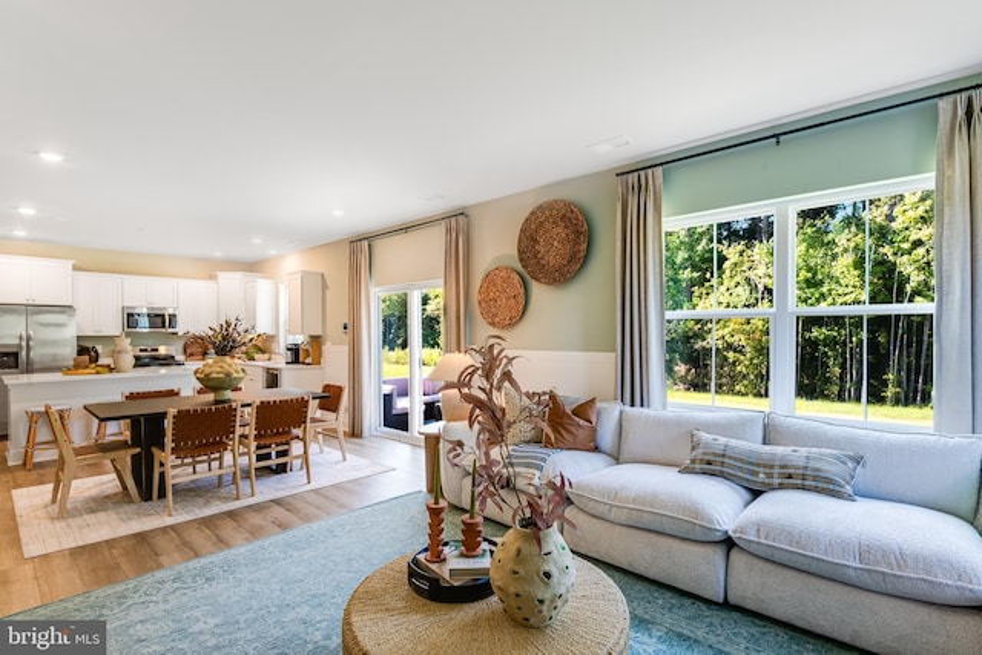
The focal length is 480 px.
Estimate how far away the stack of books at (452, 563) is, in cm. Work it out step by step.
Edges: (420, 565), (496, 548)
Actual span ≈ 29.5 cm
Span in pixels = √((496 − 420)² + (565 − 548)²) = 78 px
Distance = focal length × actual span / span in pixels = 480 × 29.5 / 78 = 181.5 cm
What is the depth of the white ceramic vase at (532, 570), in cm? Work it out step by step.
Edges: (530, 529), (530, 627)
Actual span ≈ 31.7 cm
Span in pixels = 627 − 529 = 98 px
Distance = focal length × actual span / span in pixels = 480 × 31.7 / 98 = 155.3 cm
